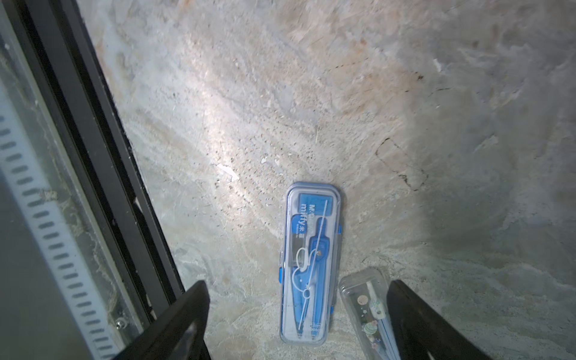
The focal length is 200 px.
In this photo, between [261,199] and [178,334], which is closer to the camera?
[178,334]

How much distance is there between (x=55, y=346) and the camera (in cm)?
19.9

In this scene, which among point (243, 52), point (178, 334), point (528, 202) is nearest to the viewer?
point (178, 334)

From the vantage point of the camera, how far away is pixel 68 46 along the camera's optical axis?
17.9 cm

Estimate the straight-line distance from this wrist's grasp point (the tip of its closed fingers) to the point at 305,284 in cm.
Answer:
12.0

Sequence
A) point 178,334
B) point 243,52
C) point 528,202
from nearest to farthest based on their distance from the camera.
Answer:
point 178,334 < point 243,52 < point 528,202

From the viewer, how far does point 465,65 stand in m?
0.18

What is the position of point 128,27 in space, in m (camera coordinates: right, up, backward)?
(-0.145, 0.123, -0.177)

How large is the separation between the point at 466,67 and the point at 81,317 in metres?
0.44

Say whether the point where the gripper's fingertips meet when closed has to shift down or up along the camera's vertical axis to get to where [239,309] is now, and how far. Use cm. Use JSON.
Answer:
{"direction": "down", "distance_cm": 8.5}

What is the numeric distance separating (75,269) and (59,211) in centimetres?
5.5

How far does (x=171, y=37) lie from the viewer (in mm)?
178

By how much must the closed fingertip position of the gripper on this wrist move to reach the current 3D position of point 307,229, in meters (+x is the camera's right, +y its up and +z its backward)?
(0.013, 0.005, -0.098)

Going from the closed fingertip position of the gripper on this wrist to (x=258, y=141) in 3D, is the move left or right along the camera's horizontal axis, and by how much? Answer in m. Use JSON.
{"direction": "left", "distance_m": 0.033}

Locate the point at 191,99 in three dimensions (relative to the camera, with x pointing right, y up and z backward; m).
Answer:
(-0.094, 0.068, -0.186)

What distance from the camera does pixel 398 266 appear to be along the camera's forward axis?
0.21 meters

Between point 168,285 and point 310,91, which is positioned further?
point 168,285

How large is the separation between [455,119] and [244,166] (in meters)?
0.20

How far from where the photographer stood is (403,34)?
17.5 centimetres

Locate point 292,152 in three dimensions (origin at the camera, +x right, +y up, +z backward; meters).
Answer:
(0.000, 0.023, -0.194)

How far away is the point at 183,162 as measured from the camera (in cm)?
19.6

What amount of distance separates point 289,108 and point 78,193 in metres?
0.22

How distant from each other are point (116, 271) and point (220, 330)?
0.12 meters

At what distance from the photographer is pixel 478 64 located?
17.9 cm

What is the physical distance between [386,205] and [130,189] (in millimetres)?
257

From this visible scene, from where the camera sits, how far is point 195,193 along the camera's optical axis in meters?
0.20

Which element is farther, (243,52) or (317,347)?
(317,347)
